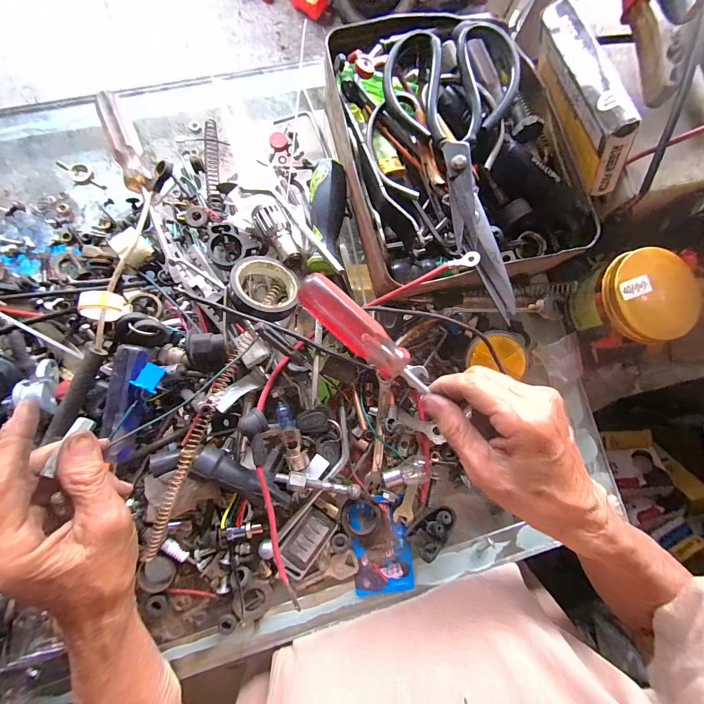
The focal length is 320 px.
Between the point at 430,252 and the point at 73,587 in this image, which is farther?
the point at 430,252

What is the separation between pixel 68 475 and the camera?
193 mm

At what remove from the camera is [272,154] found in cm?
32.0

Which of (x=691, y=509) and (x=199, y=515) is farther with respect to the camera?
(x=691, y=509)

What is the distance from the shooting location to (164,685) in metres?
0.255

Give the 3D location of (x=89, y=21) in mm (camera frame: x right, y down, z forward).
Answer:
(-1157, -1457, 1400)

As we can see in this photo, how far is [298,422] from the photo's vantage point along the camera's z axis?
28.5 centimetres

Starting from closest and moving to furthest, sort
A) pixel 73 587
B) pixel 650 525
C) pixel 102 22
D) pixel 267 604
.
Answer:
1. pixel 73 587
2. pixel 267 604
3. pixel 650 525
4. pixel 102 22

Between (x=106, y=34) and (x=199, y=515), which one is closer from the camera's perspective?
(x=199, y=515)

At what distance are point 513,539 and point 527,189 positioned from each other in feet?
1.075

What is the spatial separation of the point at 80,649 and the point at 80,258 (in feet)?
0.976

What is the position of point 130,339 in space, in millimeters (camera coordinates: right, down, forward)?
(-182, -10, 262)

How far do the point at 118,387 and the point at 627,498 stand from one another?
131.0 centimetres

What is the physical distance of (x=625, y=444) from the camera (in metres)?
0.997

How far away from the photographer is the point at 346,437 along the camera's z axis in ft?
0.957

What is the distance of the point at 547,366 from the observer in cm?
31.6

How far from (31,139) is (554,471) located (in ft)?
1.710

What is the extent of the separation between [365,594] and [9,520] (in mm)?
265

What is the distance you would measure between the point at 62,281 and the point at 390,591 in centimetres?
41.2

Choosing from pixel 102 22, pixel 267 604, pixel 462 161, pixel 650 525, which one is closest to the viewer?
pixel 462 161

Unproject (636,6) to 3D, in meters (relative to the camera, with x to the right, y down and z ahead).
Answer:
(0.230, -0.279, 0.257)

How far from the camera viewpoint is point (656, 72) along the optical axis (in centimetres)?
25.1

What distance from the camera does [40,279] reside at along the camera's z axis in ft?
0.942
